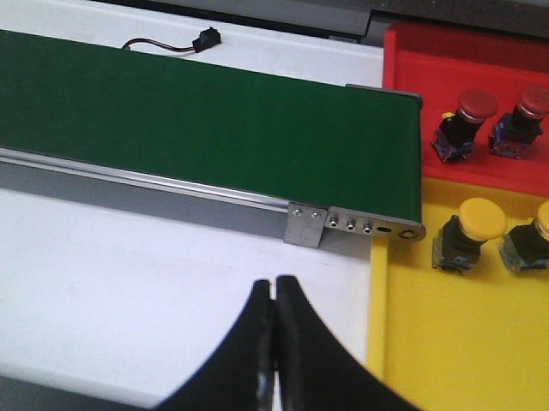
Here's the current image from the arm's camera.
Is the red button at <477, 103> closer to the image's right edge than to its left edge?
yes
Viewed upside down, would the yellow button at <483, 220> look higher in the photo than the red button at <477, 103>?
yes
